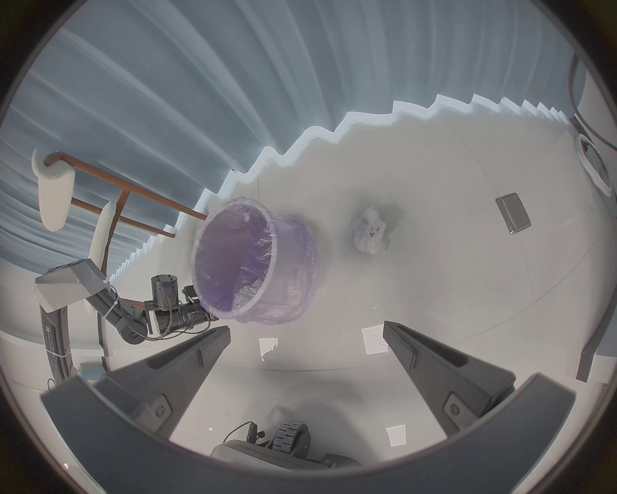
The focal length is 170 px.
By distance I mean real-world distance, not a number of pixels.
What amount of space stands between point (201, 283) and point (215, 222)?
0.139m

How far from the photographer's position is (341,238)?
18.68 inches

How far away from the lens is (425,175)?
423mm

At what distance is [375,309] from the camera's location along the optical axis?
39.2 centimetres

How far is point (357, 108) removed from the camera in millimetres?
519

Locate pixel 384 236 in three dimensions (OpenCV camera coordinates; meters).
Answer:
(0.212, -0.028, 0.431)

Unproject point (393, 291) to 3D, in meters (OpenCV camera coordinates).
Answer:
(0.220, 0.112, 0.387)

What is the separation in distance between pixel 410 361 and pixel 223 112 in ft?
2.382

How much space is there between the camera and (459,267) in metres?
0.336

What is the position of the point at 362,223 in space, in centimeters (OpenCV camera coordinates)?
(14.1, -6.2, 41.3)

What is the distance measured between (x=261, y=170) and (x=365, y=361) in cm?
79.3

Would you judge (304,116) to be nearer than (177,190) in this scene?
Yes

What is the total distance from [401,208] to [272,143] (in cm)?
50.4

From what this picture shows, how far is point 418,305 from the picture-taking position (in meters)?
0.355

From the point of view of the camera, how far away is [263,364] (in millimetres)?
455

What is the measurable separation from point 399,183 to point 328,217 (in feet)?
0.810

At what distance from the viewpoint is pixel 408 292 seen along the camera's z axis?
37.3cm

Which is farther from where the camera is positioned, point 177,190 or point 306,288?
point 177,190

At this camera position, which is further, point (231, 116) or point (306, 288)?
point (231, 116)

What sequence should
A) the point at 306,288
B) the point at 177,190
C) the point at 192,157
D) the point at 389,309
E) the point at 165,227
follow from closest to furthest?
1. the point at 306,288
2. the point at 389,309
3. the point at 192,157
4. the point at 177,190
5. the point at 165,227

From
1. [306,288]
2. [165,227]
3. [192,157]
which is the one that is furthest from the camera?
[165,227]

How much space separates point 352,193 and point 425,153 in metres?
0.298

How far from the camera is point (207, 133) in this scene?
440 mm
